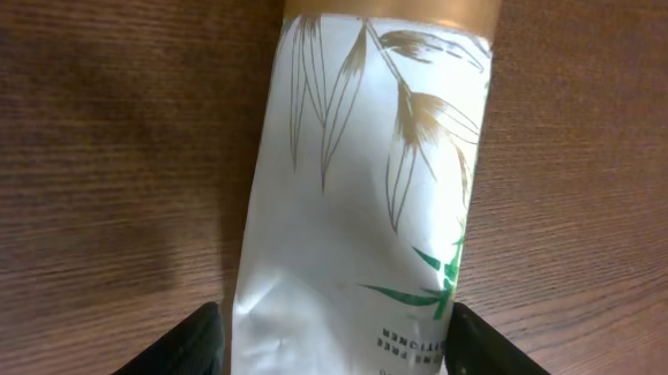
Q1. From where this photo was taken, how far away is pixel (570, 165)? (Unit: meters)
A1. 0.174m

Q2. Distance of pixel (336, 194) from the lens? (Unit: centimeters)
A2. 8.4cm

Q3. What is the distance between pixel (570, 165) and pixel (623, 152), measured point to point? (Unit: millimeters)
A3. 43mm

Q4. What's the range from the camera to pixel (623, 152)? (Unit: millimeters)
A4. 192mm

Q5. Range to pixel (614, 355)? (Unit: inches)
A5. 8.9in

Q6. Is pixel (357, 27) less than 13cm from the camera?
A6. yep

